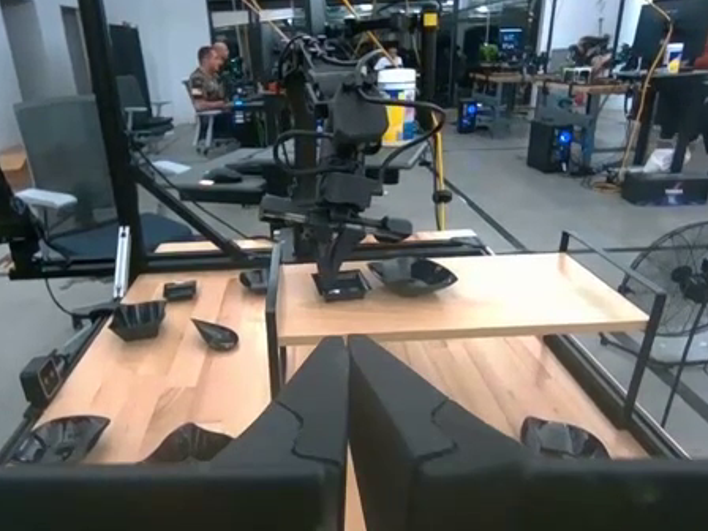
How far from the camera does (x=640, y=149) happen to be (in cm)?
441.3

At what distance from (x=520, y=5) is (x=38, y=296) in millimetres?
4903

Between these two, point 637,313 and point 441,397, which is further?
point 637,313

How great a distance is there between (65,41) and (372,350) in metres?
6.42

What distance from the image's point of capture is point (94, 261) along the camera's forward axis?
40.17 inches

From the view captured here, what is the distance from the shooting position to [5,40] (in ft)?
15.52

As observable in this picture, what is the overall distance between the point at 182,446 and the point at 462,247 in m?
0.74

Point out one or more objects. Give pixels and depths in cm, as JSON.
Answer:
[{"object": "larger dish", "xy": [414, 274], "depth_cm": 62.2}]

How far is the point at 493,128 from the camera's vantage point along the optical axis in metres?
5.96

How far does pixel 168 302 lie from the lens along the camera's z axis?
2.992 ft

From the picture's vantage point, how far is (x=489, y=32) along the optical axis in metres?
5.22

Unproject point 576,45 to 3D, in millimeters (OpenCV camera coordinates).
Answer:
(2039, -2041, 4981)

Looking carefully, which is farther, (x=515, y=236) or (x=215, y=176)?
(x=515, y=236)

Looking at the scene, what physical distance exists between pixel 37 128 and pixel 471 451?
2.31 metres

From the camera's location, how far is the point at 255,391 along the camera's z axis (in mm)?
678

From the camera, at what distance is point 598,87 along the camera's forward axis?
4695 mm

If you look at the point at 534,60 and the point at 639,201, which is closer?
the point at 639,201

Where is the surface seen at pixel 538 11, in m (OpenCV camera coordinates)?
(1.727, -2.402, 5.061)
